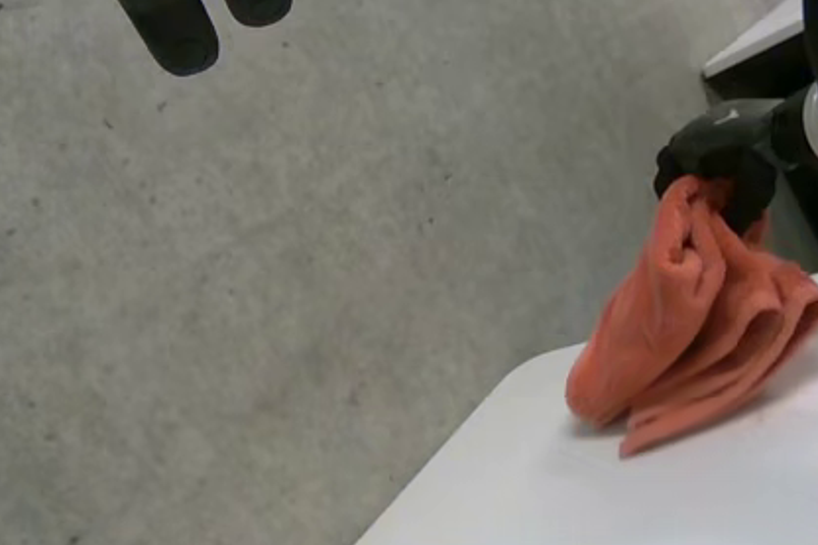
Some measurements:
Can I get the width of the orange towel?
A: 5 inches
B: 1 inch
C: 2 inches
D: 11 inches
A

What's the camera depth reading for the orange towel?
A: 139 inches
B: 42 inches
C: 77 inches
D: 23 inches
D

